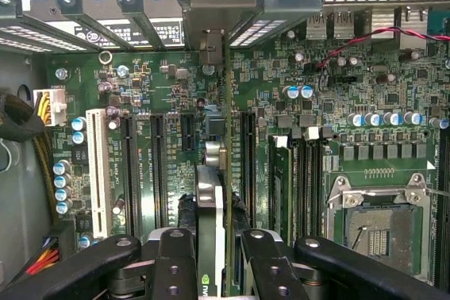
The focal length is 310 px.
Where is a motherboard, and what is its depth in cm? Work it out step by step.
Location: (337, 143)
Endpoints: (53, 143), (442, 161)
Size in pixels = sqrt((442 - 53)^2 + (161 - 143)^2) = 389 px
Physical size ≈ 27.6 cm
Distance = focal length * physical size / size in pixels = 310 * 27.6 / 389 = 22.0 cm
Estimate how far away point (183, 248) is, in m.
0.10
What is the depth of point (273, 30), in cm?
14.4
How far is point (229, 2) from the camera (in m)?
0.10
